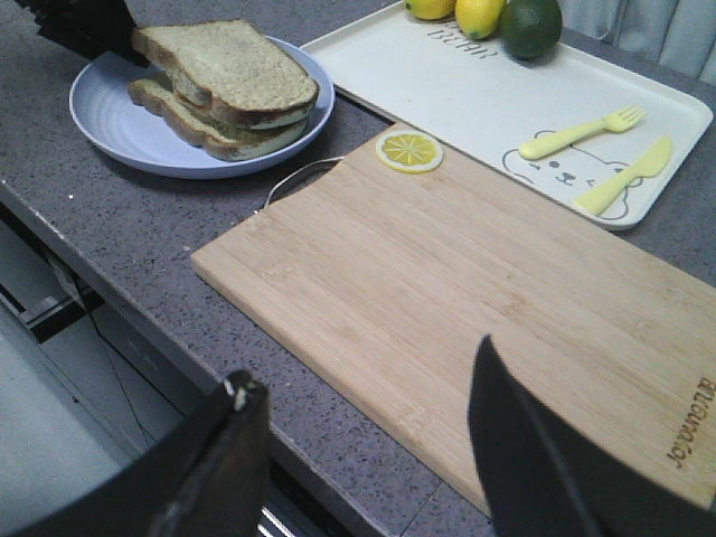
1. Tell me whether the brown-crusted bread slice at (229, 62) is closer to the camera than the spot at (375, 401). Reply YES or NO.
NO
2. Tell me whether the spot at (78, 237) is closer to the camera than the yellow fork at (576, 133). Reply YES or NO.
YES
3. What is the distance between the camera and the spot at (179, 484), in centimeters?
I'd estimate 7.3 cm.
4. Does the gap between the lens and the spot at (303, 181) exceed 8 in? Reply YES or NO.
YES
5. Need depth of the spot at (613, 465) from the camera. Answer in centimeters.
I'd estimate 7.5 cm.
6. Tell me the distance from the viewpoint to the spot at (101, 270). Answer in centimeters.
Estimated at 38.2 cm.
